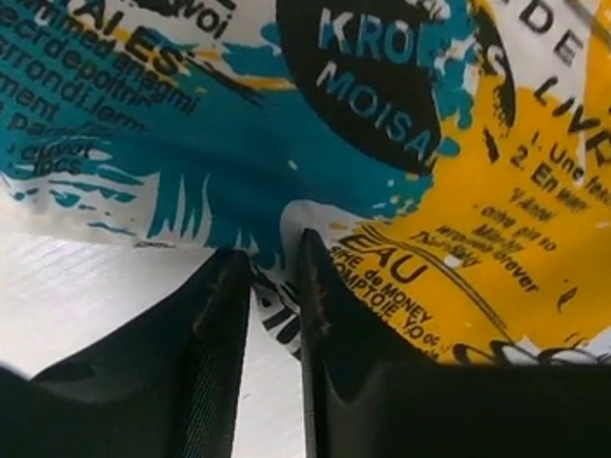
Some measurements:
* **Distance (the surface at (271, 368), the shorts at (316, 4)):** 9.1 cm
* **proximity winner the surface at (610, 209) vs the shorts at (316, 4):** the shorts at (316, 4)
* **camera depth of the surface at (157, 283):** 14.8 cm
